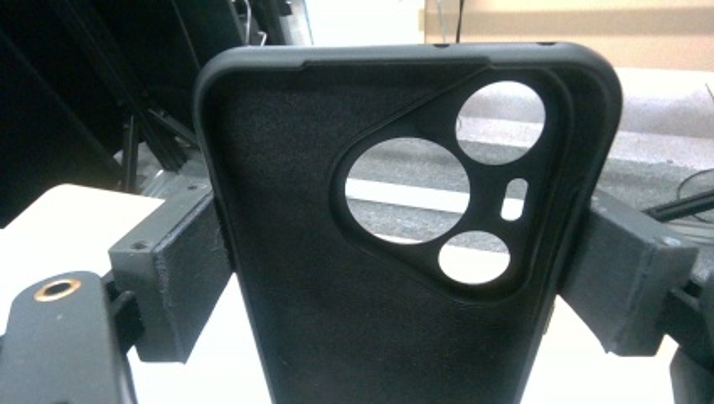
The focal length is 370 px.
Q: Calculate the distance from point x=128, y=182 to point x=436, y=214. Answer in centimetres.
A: 114.7
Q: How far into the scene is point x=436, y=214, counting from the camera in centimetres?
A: 129.3
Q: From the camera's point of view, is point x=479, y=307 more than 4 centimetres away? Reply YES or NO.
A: YES
